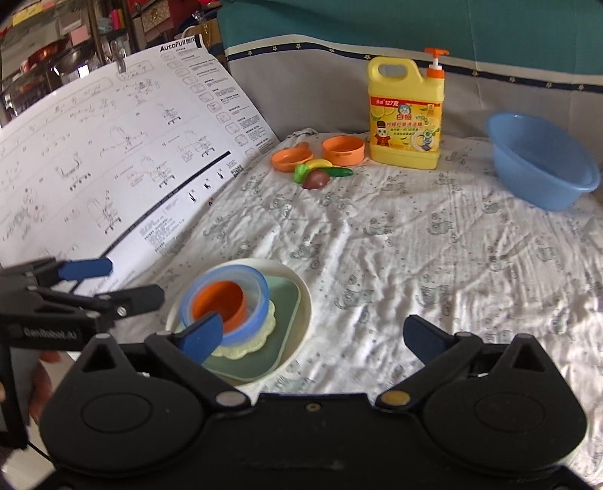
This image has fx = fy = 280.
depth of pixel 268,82 71.5 centimeters
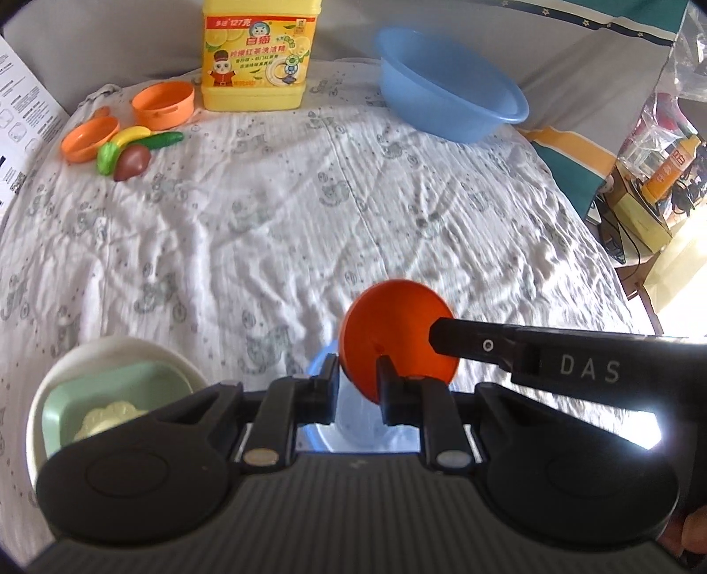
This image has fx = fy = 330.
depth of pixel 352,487 5.3 centimeters
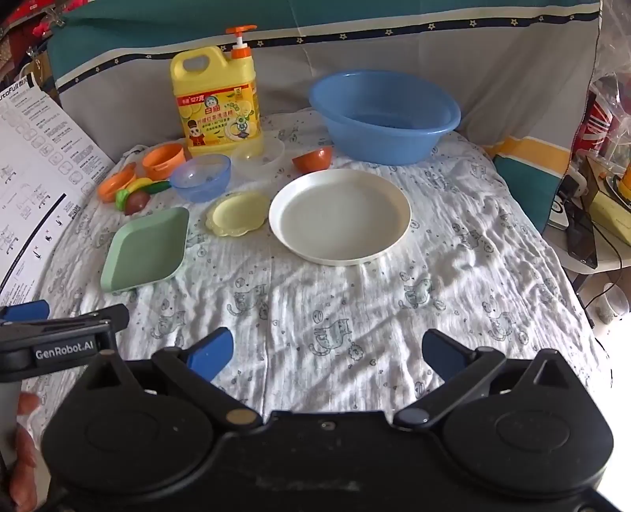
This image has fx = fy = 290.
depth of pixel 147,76 49.1 centimeters
